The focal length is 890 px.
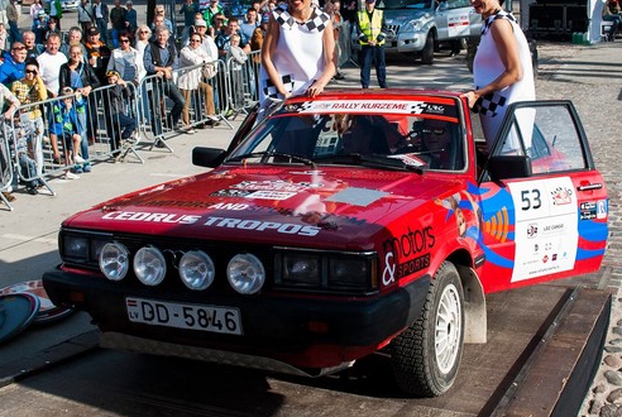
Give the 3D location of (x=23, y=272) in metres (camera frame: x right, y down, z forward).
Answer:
(-2.49, 0.55, 7.69)

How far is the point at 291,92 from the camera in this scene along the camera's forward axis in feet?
22.5

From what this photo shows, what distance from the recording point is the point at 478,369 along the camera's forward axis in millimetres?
4777

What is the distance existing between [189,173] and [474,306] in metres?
6.80

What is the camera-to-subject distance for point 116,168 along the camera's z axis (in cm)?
1179

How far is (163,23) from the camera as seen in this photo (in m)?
15.3

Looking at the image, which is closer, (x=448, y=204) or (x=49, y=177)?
(x=448, y=204)

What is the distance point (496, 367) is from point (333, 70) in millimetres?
2713

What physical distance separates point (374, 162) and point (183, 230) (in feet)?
4.75

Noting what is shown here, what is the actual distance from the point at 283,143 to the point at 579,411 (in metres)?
2.31

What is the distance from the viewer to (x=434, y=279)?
435 cm

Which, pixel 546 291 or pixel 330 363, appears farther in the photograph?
pixel 546 291

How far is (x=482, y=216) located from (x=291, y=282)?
1483 mm

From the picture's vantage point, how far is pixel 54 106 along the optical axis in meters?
11.1

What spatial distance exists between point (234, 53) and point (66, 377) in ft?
36.3

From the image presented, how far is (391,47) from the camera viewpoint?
21830mm

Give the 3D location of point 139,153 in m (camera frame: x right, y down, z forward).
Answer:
(-2.44, -0.78, 12.69)

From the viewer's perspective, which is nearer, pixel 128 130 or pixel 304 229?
pixel 304 229

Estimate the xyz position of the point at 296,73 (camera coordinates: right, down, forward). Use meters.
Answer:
(-0.11, -1.06, 7.00)

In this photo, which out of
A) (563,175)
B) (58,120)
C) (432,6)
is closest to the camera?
(563,175)

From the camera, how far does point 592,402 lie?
506 cm

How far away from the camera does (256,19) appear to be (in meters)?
19.0

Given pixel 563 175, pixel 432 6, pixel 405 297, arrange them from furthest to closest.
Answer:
1. pixel 432 6
2. pixel 563 175
3. pixel 405 297
